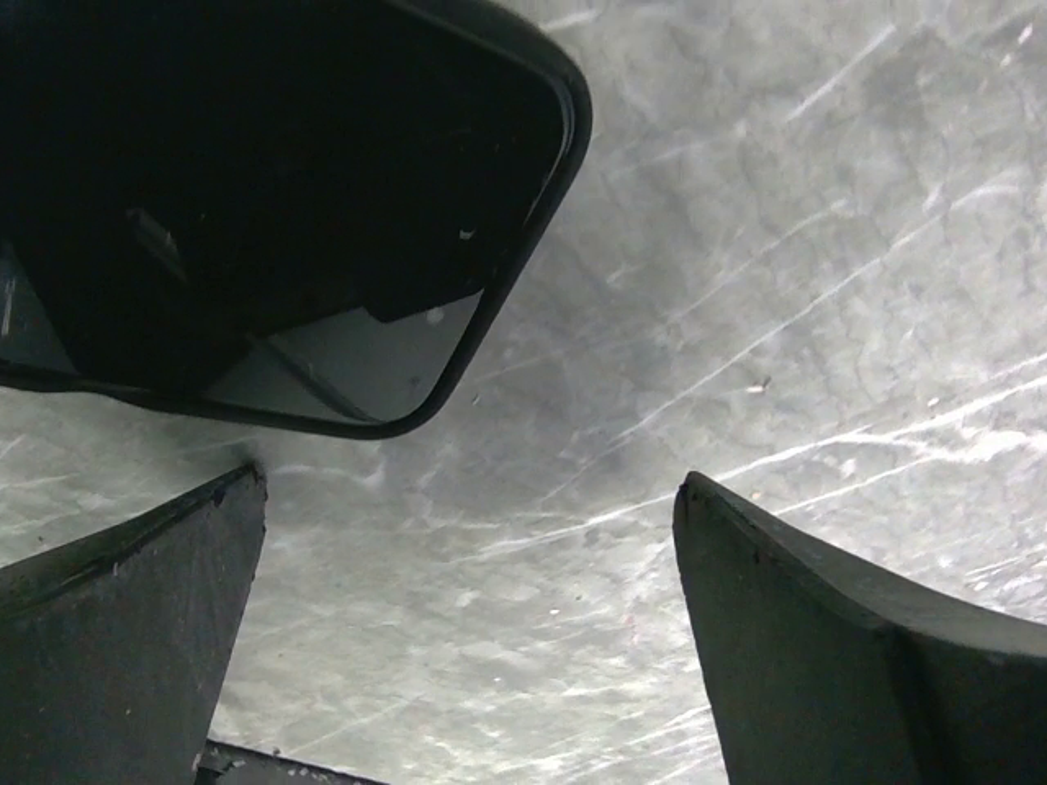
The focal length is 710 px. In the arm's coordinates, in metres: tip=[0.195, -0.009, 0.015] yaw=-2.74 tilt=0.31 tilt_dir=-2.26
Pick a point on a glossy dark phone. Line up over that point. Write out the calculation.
Glossy dark phone: pixel (192, 208)
Where the gripper would land: (454, 442)
Gap right in the picture ≈ -0.038 m
Gap up in the picture ≈ 0.063 m
Picture right, in the arm's axes = (cos(yaw), sin(yaw)) = (cos(-2.74), sin(-2.74)) = (-0.920, -0.391)
Picture up, in the arm's axes = (-sin(yaw), cos(yaw)) = (0.391, -0.920)
Move = gap right × picture right + gap up × picture up = -0.038 × (-0.920, -0.391) + 0.063 × (0.391, -0.920) = (0.060, -0.043) m
Target = tip + move = (0.195, -0.009) + (0.060, -0.043) = (0.255, -0.052) m
Distance to move = √(0.060² + (-0.043)²) = 0.074 m
Lined up before moving (within 0.02 m)? 0.074 ≥ 0.02, so no
